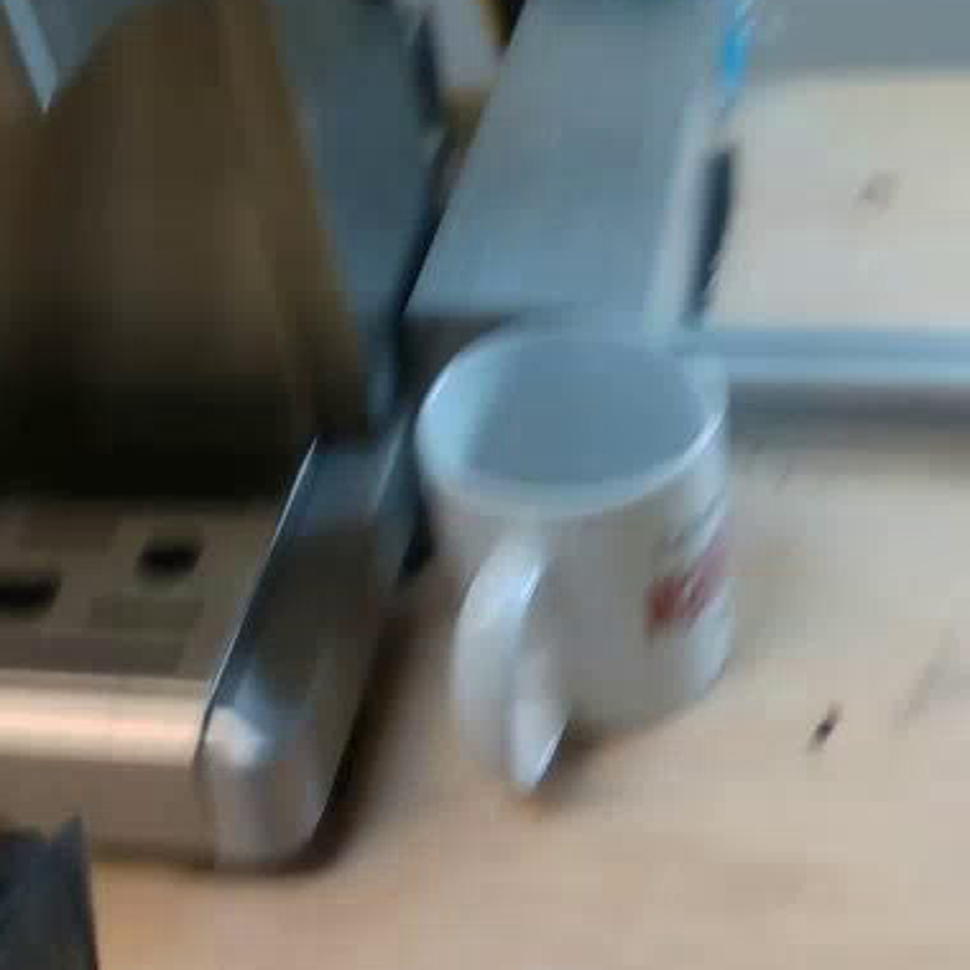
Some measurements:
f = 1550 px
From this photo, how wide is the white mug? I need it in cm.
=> 8 cm
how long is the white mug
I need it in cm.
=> 11 cm
